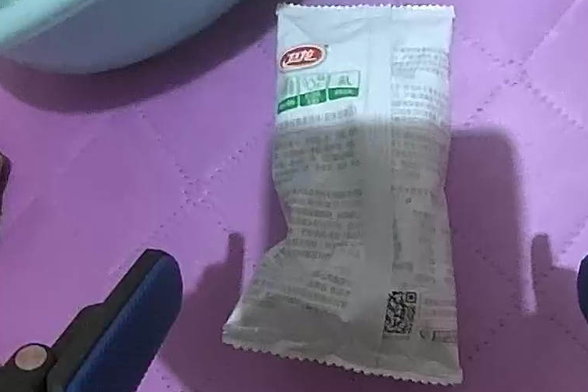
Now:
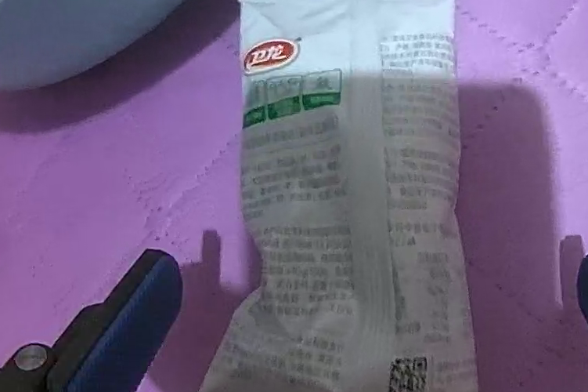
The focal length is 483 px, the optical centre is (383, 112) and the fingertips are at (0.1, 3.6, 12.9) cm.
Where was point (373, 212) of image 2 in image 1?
[379, 181]
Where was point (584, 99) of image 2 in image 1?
[553, 105]
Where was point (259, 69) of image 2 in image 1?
[293, 67]
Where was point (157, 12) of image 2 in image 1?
[203, 20]
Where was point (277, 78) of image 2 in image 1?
[308, 74]
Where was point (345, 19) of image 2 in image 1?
[364, 33]
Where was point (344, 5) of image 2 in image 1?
[363, 21]
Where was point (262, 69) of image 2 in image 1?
[296, 67]
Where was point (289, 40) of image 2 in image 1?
[318, 46]
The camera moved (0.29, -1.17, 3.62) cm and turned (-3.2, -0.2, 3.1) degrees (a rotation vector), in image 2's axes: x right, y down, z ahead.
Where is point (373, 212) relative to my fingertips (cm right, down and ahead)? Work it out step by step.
Same point in image 1: (379, 181)
Lens distortion: small
Without the rotation = (379, 181) rotated by (3.2, 0.2, -3.1) degrees = (384, 154)
Shift in y = 154 - 212 = -58 px
Pixels from centre = 154 - 112 = 42 px
Depth = (focal length × move down - pixels from centre × move ahead) / shift = (483 × (-1.17) - 42 × 3.62) / (-58) = (-565.11 - 152.04) / (-58) = -717.15 / (-58) = 12.4 cm
Right of the camera = (x - centre x) × depth / focal length = (373 - 383) × 12.4 / 483 = -0.3 cm
Down from the camera = (y - centre y) × depth / focal length = (212 - 112) × 12.4 / 483 = 2.6 cm
From the fingertips = (right, down, depth) - fingertips = (-0.3, 2.6, 12.4) - (0.1, 3.6, 12.9) = (-0.4, -1.0, -0.5) cm
Between the fingers? maybe
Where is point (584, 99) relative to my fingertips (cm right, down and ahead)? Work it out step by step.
Same point in image 1: (553, 105)
Lens distortion: too large to triangulate
Depth ≈ 14.1 cm
Right of the camera ≈ 6.3 cm
Down from the camera ≈ -0.4 cm
From the fingertips = (right, down, depth) - fingertips = (6.3, -0.4, 14.1) - (0.1, 3.6, 12.9) = (6.2, -4.0, 1.2) cm
Between the fingers? no
